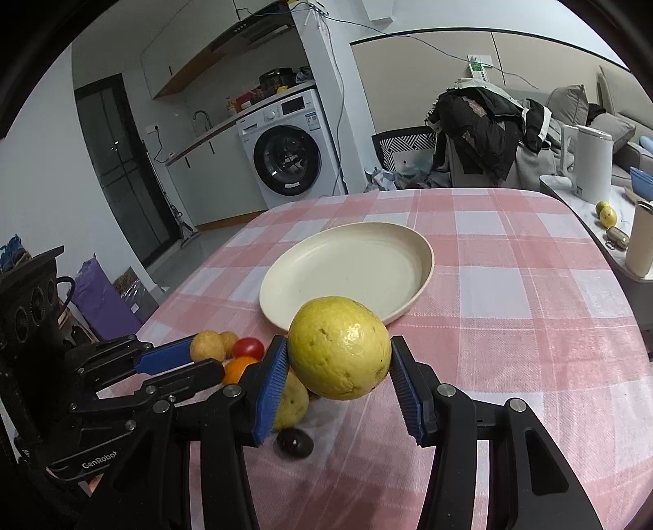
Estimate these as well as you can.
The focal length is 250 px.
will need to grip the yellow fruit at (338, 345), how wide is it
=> Close to 0.04 m.
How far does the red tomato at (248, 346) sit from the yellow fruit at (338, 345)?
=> Roughly 0.15 m.
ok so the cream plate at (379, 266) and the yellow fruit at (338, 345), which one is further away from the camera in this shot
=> The cream plate sits farther back.
